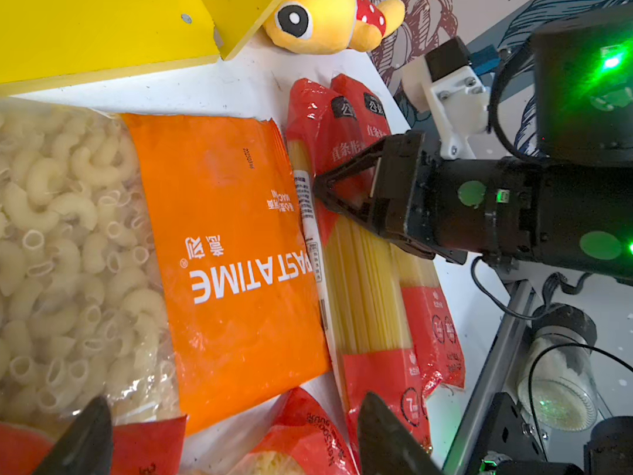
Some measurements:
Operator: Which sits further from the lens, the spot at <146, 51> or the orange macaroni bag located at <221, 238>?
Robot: That's the spot at <146, 51>.
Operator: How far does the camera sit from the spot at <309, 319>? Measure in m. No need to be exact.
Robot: 0.28 m, roughly.
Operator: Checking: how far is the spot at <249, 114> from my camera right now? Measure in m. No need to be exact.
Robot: 0.34 m.
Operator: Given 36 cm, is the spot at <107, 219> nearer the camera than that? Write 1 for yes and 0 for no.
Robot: 1
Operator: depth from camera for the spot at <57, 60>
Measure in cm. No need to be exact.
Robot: 21 cm from the camera.
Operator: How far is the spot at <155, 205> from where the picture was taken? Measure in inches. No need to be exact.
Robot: That's 8 in.
